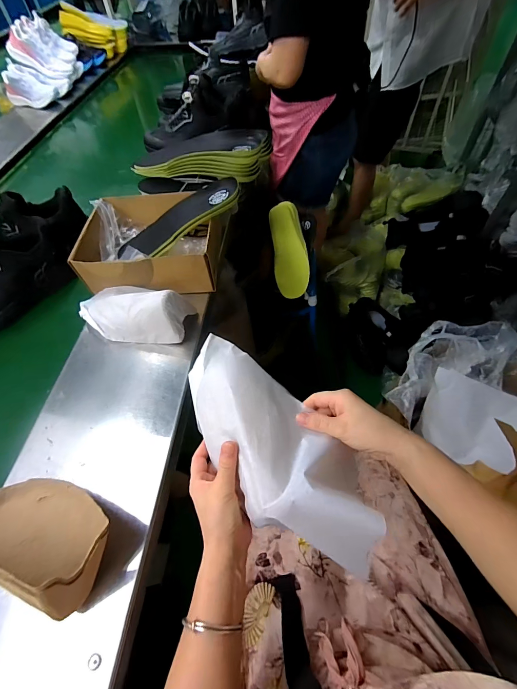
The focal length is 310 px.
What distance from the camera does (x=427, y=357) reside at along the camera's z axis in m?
0.835

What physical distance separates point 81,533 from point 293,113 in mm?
1077

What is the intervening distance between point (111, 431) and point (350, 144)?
3.687 ft

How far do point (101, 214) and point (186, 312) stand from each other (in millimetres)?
313

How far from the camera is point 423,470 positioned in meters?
0.321

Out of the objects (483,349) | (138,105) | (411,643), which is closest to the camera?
(411,643)

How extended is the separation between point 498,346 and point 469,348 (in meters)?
0.065

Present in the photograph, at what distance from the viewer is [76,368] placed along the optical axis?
0.558 meters

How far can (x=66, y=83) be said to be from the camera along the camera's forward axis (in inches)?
48.87

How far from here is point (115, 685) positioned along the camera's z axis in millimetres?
342

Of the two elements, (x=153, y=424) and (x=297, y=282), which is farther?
(x=297, y=282)

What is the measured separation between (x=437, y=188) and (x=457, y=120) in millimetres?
333

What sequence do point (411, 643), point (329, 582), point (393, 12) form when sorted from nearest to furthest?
point (411, 643)
point (329, 582)
point (393, 12)

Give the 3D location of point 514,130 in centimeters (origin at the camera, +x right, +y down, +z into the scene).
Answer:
(88.2, -73.9, 107.2)

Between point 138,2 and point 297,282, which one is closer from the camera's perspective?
point 297,282

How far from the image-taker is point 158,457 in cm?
46.8

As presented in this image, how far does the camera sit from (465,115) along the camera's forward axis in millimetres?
1428

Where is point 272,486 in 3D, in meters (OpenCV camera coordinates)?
(0.015, 0.147, 0.322)

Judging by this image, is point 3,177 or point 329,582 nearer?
point 329,582

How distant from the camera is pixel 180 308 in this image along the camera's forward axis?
1.825ft

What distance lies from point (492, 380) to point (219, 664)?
2.853 feet

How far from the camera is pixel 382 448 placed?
33.9 cm

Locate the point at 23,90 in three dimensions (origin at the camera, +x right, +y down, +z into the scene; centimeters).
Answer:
(-89.6, -96.8, 118.7)
